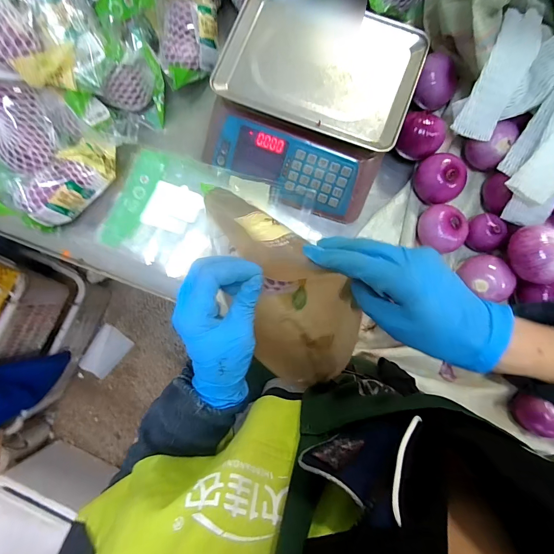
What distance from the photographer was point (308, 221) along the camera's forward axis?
609 millimetres

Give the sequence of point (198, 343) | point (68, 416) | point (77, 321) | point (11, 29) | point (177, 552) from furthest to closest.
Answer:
point (68, 416) > point (77, 321) > point (11, 29) > point (198, 343) > point (177, 552)

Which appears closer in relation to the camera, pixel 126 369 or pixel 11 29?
pixel 11 29

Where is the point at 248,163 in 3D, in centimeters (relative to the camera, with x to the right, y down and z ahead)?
(-5.4, -22.0, 60.4)

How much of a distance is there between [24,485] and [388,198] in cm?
154.7

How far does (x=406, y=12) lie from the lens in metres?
0.67

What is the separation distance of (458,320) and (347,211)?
0.40 metres

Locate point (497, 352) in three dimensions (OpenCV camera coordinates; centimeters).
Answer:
(16.3, 5.5, 23.8)

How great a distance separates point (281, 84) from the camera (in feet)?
1.78

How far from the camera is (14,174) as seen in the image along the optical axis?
545 mm

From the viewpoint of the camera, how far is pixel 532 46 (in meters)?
0.51

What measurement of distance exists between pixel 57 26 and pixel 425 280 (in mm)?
673

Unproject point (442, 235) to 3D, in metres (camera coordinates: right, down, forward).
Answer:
(0.294, -0.076, 0.565)

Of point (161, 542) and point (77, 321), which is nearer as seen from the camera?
point (161, 542)

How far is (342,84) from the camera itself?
54.7cm

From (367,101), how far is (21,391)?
135.8cm

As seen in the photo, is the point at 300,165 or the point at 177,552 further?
the point at 300,165

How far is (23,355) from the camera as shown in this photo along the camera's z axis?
1.09 m

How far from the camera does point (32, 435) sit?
4.318 ft

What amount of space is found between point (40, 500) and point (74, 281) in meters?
0.79

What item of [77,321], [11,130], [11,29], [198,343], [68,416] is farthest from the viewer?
[68,416]

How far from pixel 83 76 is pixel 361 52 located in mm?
486

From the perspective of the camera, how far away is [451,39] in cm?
57.5
